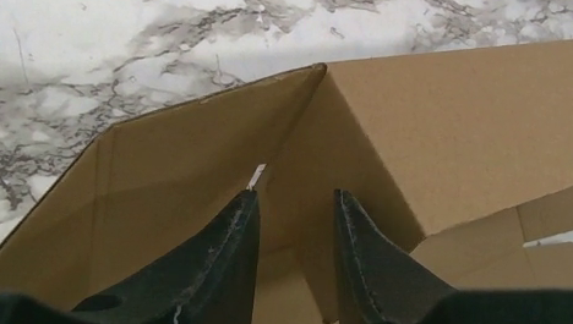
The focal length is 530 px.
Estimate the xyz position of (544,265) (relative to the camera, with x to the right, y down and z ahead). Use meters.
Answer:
(0.207, 0.083, 0.416)

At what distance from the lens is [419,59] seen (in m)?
0.175

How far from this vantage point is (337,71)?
0.159 m

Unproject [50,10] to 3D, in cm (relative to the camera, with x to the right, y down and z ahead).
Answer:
(-13.1, -8.5, 29.8)

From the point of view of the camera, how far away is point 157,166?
15.2cm

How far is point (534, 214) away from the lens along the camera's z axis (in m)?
0.417

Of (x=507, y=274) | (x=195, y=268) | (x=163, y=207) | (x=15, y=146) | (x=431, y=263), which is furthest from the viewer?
(x=507, y=274)

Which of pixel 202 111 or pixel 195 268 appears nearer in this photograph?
pixel 195 268

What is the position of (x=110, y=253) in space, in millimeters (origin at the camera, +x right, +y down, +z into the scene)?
(-53, 27, 165)

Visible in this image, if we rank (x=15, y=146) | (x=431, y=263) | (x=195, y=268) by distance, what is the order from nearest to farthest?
1. (x=195, y=268)
2. (x=15, y=146)
3. (x=431, y=263)

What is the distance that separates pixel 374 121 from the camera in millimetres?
148

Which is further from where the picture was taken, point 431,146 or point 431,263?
point 431,263

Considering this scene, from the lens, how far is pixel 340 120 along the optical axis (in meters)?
0.152

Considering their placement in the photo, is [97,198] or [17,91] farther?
[17,91]

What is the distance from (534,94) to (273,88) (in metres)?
0.092

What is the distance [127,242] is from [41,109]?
0.496 feet

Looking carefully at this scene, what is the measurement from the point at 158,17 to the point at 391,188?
0.236 metres

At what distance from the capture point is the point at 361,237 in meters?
0.105

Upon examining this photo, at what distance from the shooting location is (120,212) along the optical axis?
0.156 m

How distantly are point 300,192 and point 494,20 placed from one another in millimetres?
386

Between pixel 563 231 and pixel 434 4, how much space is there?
22.0cm

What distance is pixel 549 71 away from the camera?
18.9cm

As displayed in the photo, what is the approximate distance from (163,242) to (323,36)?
0.244m
